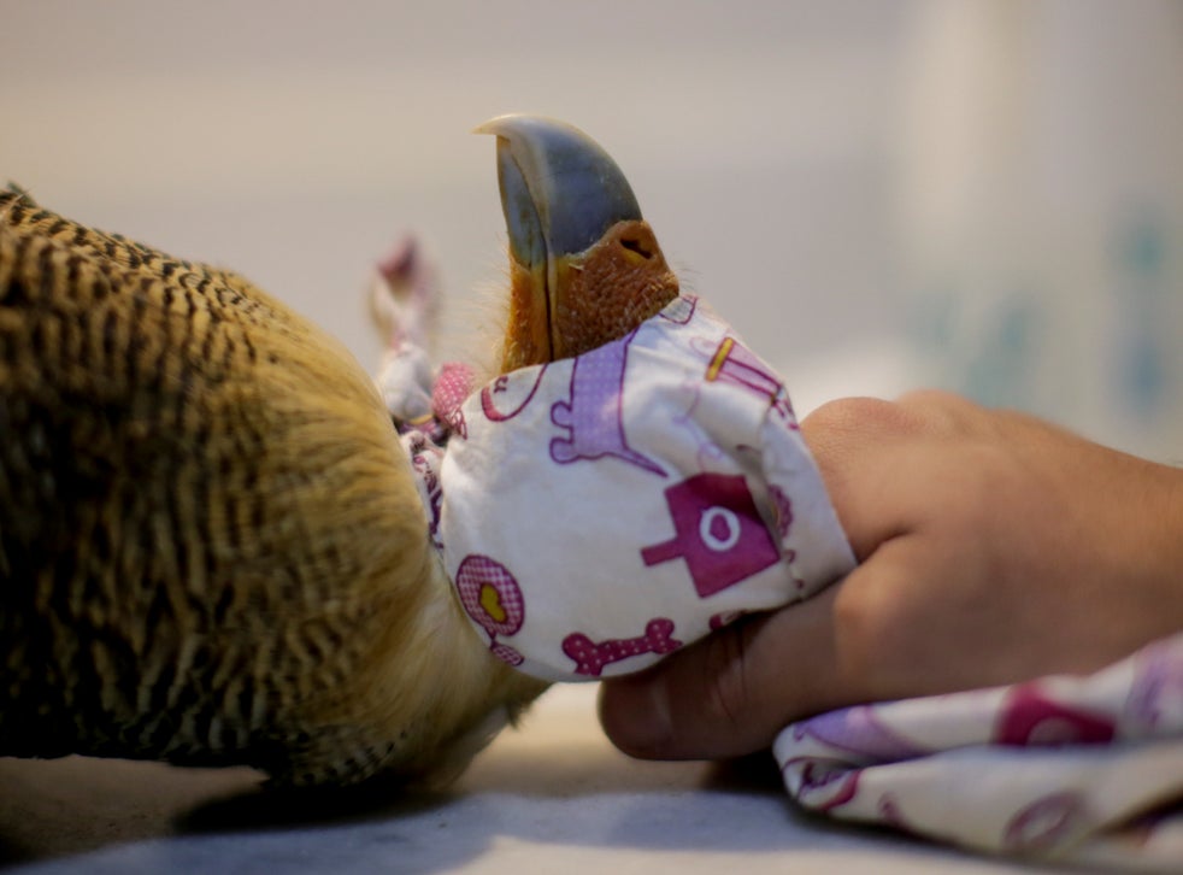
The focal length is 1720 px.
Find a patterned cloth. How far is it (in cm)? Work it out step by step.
Position in the image: (629, 499)
Endpoints: (445, 561), (802, 445)
Size in the image = √((802 − 445)² + (561 − 445)²) = 375 px
True size ≈ 8.5 cm
Depth = focal length × true size ÷ size in the image = 1720 × 8.5 ÷ 375 = 39.0 cm
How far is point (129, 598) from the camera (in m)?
0.36
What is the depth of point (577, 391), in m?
0.39
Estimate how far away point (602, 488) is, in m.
0.39
